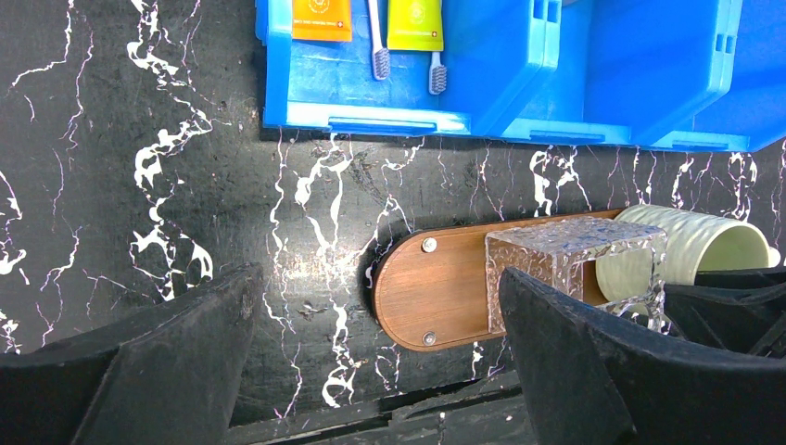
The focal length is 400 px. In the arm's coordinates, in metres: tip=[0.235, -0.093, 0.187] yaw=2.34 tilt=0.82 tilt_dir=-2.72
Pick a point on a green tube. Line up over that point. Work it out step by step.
Green tube: pixel (416, 25)
Going straight down, the gripper lands at: (307, 224)
Gap right in the image ≈ 0.080 m
Gap up in the image ≈ 0.149 m
Image right, in the arm's axes = (cos(yaw), sin(yaw)) = (cos(2.34), sin(2.34)) = (-0.696, 0.718)
Image up, in the arm's axes = (-sin(yaw), cos(yaw)) = (-0.718, -0.696)
Move = gap right × image right + gap up × image up = 0.080 × (-0.696, 0.718) + 0.149 × (-0.718, -0.696) = (-0.163, -0.046) m
Target = tip + move = (0.235, -0.093) + (-0.163, -0.046) = (0.072, -0.139) m
Distance to move = √((-0.163)² + (-0.046)²) = 0.169 m
Lined up to begin with (within 0.02 m)? 0.169 ≥ 0.02, so no
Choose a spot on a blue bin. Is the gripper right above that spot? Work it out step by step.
Blue bin: pixel (590, 71)
Going straight down, the gripper lands at: (307, 224)
Gap right in the image ≈ 0.260 m
Gap up in the image ≈ 0.134 m
Image right, in the arm's axes = (cos(yaw), sin(yaw)) = (cos(2.34), sin(2.34)) = (-0.696, 0.718)
Image up, in the arm's axes = (-sin(yaw), cos(yaw)) = (-0.718, -0.696)
Move = gap right × image right + gap up × image up = 0.260 × (-0.696, 0.718) + 0.134 × (-0.718, -0.696) = (-0.277, 0.093) m
Target = tip + move = (0.235, -0.093) + (-0.277, 0.093) = (-0.042, 0.000) m
Distance to move = √((-0.277)² + 0.093²) = 0.292 m
Lined up (within 0.02 m)? 0.292 ≥ 0.02, so no
